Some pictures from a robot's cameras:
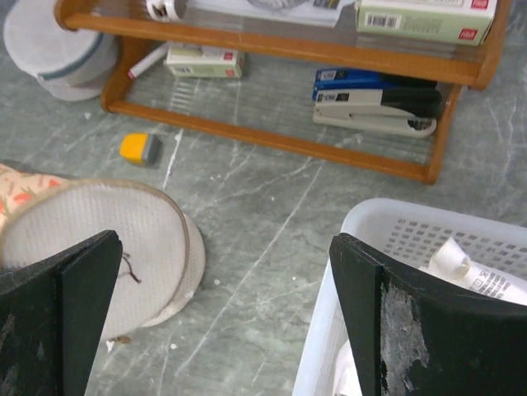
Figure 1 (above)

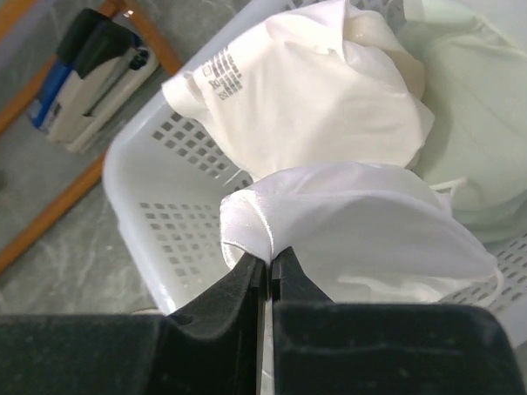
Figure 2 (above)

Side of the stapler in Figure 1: right.
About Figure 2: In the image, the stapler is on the left.
